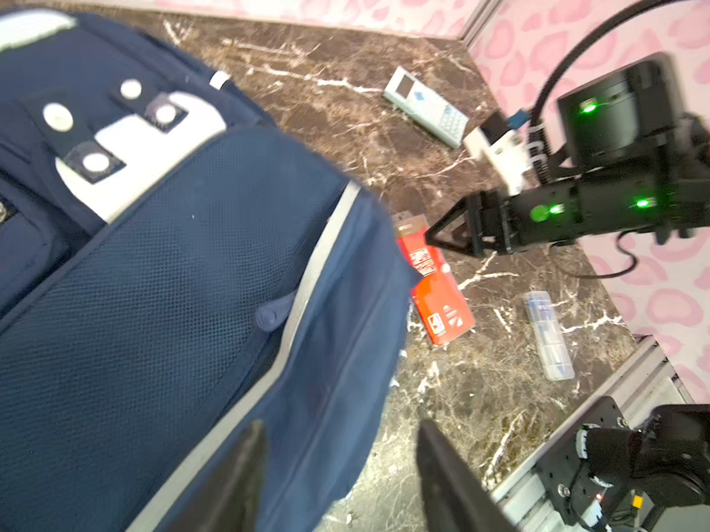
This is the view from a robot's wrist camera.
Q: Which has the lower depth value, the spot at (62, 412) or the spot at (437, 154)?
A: spot at (62, 412)
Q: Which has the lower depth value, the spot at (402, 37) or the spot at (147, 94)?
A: spot at (147, 94)
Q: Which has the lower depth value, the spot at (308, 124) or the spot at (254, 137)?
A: spot at (254, 137)
